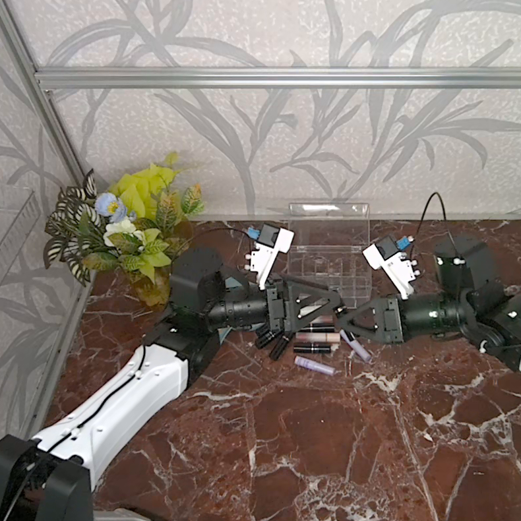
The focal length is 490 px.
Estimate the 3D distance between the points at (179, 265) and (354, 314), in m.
0.250
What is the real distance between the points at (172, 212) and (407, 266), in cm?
50.3
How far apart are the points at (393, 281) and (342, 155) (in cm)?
55.0
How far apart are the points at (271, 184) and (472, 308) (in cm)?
72.1
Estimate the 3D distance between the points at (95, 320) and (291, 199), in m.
0.536
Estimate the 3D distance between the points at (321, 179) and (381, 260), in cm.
55.5
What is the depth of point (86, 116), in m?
1.043
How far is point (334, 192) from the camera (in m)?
1.222
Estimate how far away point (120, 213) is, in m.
0.863
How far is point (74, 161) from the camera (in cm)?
110.2
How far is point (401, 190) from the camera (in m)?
1.220
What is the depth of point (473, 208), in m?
1.270
